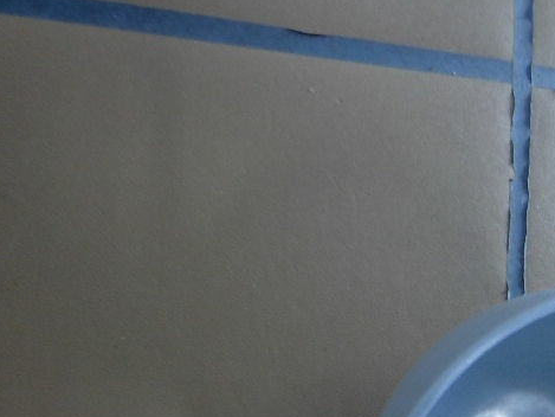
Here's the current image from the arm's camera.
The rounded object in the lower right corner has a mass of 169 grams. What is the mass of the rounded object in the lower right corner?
169 grams

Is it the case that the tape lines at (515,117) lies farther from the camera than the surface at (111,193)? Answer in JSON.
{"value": true}

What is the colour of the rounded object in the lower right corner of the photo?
The rounded object is light blue.

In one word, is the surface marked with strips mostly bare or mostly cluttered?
Bare

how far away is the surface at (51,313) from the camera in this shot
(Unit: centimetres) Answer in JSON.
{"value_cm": 19.0}

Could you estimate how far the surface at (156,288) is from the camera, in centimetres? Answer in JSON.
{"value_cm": 19.7}

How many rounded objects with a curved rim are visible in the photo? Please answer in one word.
One

